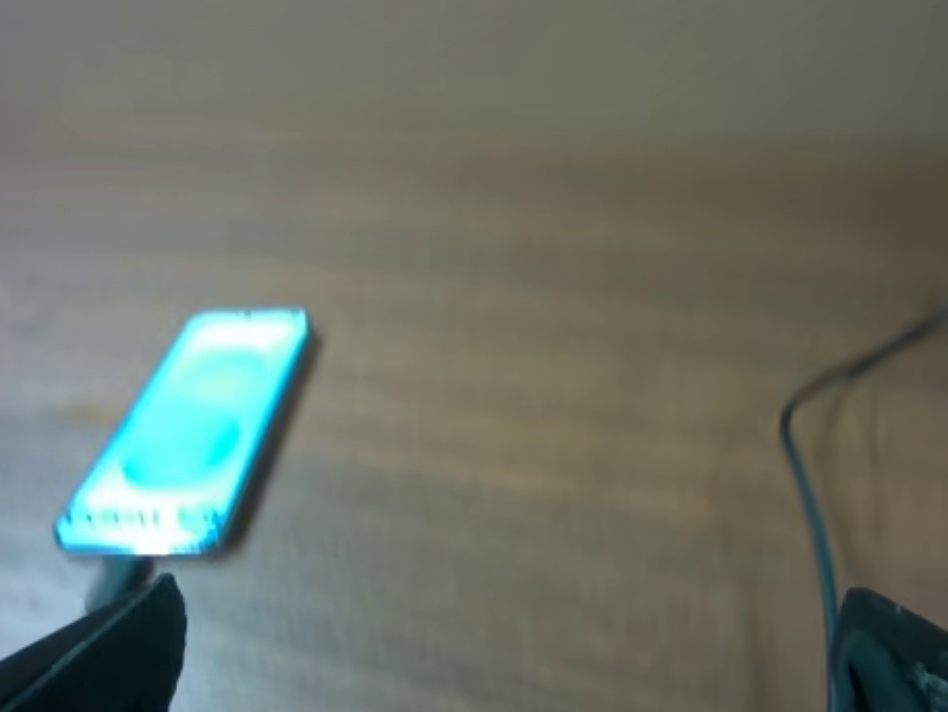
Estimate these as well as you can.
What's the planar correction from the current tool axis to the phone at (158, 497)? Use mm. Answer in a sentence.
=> The alignment correction needed for the phone at (158, 497) in the tool frame is 140mm left and 84mm down.
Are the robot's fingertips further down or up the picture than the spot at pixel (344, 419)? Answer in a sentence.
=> In the picture, the robot's fingertips appear further down.
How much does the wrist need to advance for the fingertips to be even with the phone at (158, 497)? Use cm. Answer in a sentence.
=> The remaining forward travel before the fingers are even with the phone at (158, 497) is 14.8cm.
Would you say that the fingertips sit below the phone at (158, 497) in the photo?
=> Yes.
